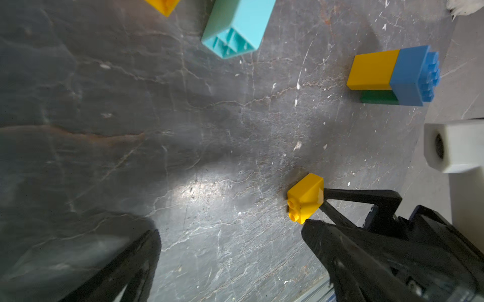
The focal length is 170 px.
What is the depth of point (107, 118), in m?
0.074
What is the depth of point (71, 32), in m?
0.063
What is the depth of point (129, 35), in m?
0.072
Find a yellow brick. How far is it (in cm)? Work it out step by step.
Position in the image: (372, 68)
Endpoints: (373, 53), (373, 89)
Span in the image = 89 − 53 = 36 px
True span ≈ 3.5 cm
Depth = focal length × true span / span in the image = 170 × 3.5 / 36 = 16.5 cm
